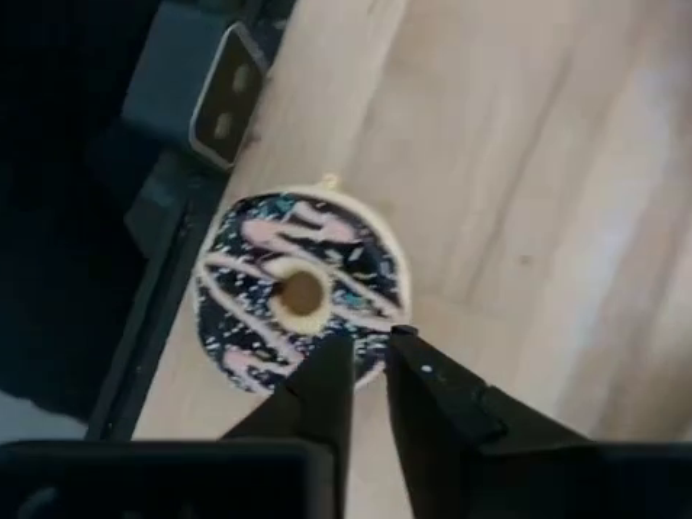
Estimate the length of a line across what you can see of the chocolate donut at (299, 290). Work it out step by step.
Physical size ≈ 7.8 cm
Opposite edges: (195, 299), (409, 278)
Apparent size = √((409 - 195)² + (299 - 278)²) = 215 px
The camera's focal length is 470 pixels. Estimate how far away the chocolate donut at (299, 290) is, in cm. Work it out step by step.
Distance = focal length · physical size / apparent size = 470 · 7.8 / 215 = 17.1 cm
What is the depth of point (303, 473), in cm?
3.4
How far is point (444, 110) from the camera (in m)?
0.193
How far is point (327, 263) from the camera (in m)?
0.167
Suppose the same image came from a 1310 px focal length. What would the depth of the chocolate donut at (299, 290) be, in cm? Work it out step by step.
Distance = focal length · physical size / apparent size = 1310 · 7.8 / 215 = 47.5 cm
